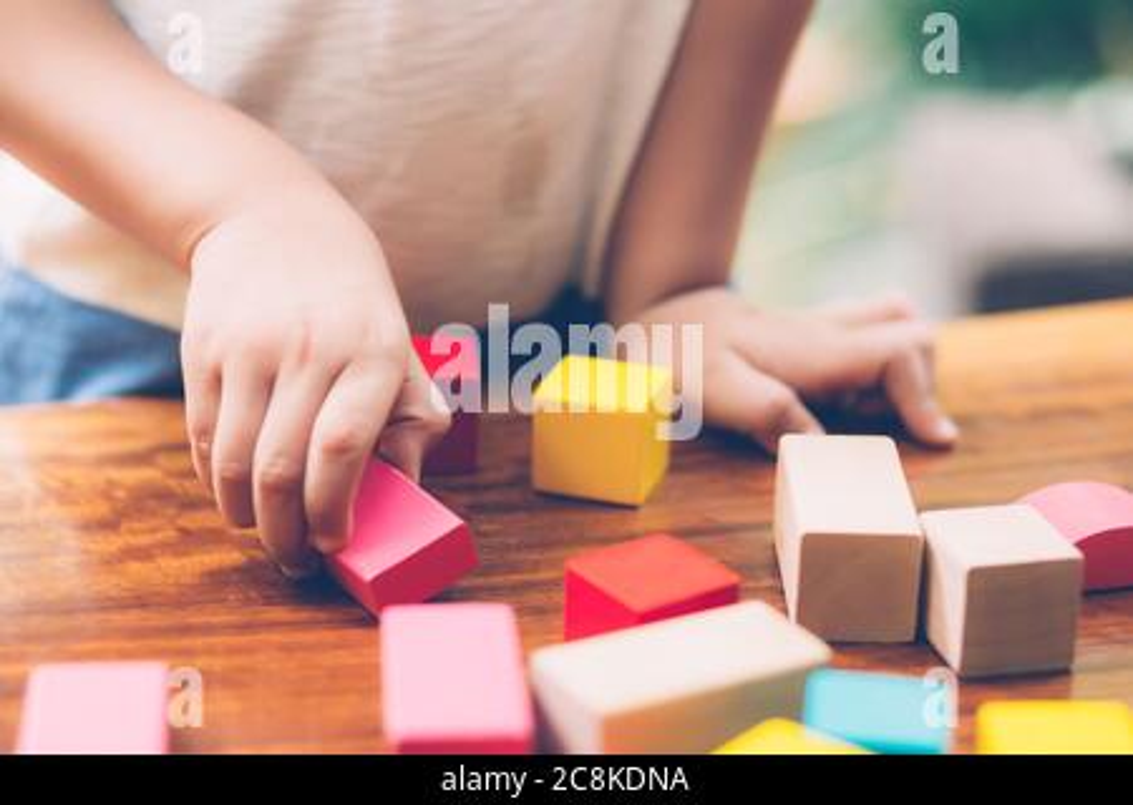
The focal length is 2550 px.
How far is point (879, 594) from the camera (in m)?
0.57
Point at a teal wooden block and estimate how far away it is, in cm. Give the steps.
Location: (879, 710)
Edge pixels: (806, 698), (950, 728)
Apparent span = √((950 − 806)² + (728 − 698)²) = 147 px
True span ≈ 3.0 cm
Distance = focal length × true span / apparent span = 2550 × 3.0 / 147 = 52.0 cm
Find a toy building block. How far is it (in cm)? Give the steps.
Location: (673, 680)
Edge pixels: (540, 708), (829, 652)
Apparent span = √((829 − 540)² + (708 − 652)²) = 294 px
True span ≈ 6.0 cm
Distance = focal length × true span / apparent span = 2550 × 6.0 / 294 = 52.0 cm
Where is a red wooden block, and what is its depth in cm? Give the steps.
Location: (643, 584)
Edge pixels: (567, 597), (736, 574)
Apparent span = √((736 − 567)² + (597 − 574)²) = 171 px
True span ≈ 3.7 cm
Distance = focal length × true span / apparent span = 2550 × 3.7 / 171 = 55.2 cm
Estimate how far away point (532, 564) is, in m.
0.60
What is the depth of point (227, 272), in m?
0.58
